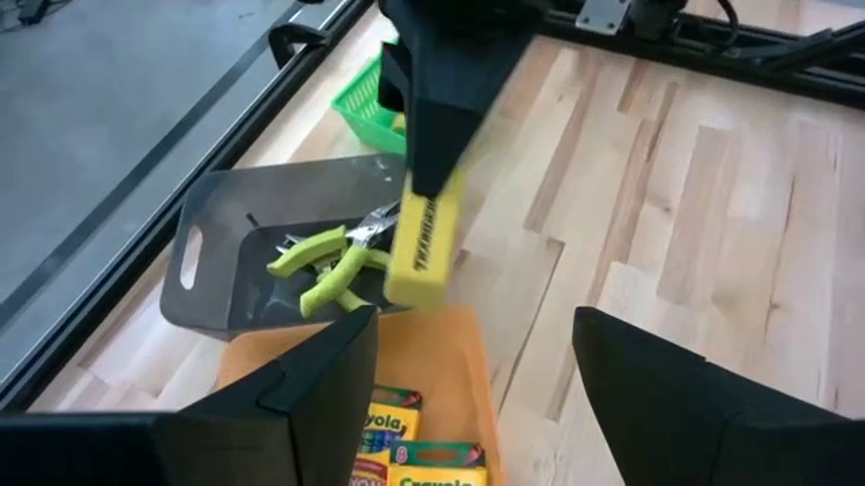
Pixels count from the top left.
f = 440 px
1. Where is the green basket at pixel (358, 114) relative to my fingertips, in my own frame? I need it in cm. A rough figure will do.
9 cm to the left, 3 cm up, 39 cm forward
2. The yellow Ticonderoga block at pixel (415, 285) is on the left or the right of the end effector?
Left
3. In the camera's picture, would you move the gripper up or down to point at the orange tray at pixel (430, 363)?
Down
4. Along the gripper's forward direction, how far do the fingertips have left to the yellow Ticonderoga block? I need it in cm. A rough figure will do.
5 cm
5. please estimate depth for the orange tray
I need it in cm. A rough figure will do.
35 cm
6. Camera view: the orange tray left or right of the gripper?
Left
